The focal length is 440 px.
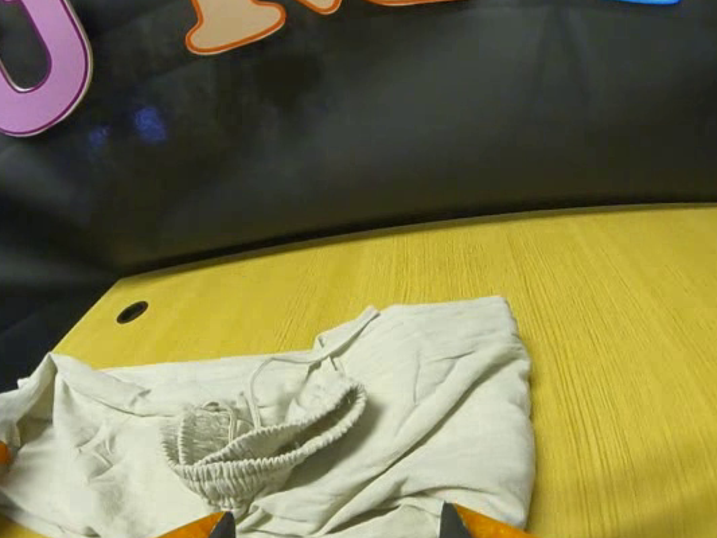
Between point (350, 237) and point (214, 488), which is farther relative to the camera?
point (350, 237)

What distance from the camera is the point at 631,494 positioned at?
188 mm

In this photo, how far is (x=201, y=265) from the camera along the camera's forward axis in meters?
0.655

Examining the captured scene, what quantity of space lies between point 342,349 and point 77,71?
50.6 centimetres

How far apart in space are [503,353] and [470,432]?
0.235 feet

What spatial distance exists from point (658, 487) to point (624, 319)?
177 mm

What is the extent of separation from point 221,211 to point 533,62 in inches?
17.54

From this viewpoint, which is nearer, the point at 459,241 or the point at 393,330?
the point at 393,330

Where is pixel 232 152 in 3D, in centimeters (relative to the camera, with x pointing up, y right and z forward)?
(16.8, -15.1, 50.3)

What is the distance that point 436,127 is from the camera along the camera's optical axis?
48.1 centimetres

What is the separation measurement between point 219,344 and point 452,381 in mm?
289

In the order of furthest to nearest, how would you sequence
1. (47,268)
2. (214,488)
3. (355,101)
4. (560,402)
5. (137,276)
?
(137,276)
(47,268)
(355,101)
(560,402)
(214,488)

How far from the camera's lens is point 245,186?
53.2 centimetres

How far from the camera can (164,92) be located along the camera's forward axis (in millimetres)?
452

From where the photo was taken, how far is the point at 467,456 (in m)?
0.210

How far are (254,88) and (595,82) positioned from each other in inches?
15.54

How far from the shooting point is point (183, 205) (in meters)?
0.545

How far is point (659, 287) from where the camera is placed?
349mm

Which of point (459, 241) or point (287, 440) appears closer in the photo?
point (287, 440)

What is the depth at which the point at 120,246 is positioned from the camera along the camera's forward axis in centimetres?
57.7

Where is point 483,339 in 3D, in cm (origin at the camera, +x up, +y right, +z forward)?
(-5.4, 8.8, 29.0)

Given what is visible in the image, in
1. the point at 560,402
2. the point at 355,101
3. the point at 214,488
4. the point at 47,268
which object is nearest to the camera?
the point at 214,488

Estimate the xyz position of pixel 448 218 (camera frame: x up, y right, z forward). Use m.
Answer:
(0.078, 0.119, 0.563)
